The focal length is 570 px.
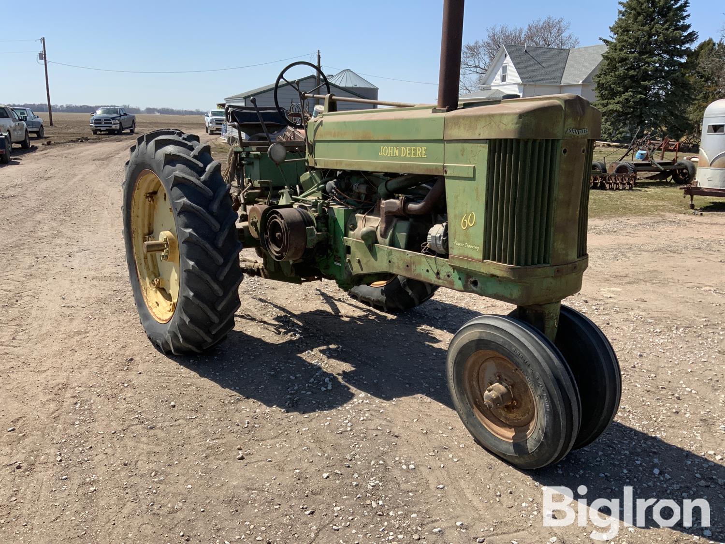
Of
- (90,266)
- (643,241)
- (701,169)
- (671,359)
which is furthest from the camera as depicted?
(701,169)

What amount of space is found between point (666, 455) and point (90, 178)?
1531 cm

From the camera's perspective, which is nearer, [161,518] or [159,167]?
[161,518]

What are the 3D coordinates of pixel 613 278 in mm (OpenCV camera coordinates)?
(3198, 80, 7258)

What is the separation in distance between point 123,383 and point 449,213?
2606mm

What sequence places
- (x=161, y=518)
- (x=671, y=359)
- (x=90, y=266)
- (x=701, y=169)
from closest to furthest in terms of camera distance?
(x=161, y=518), (x=671, y=359), (x=90, y=266), (x=701, y=169)

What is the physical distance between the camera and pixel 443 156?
11.0ft

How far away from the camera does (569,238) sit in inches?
124

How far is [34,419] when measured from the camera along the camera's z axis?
3570 millimetres

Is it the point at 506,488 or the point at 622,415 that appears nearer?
the point at 506,488

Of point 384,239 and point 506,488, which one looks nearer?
point 506,488

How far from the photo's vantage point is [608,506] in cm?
294

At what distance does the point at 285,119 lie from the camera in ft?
17.4

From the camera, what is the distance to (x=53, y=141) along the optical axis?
1035 inches

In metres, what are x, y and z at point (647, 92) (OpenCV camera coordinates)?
(14.06, -8.87, 28.06)

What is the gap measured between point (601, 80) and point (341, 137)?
1116 inches

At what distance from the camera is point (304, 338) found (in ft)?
16.4

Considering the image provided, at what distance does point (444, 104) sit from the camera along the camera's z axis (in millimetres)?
3441

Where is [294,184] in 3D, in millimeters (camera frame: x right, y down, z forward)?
(-661, -840, 5492)

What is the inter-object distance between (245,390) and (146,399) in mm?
663

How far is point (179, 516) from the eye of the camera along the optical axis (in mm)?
2787

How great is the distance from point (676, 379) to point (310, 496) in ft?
10.3

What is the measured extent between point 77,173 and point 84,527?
51.2ft
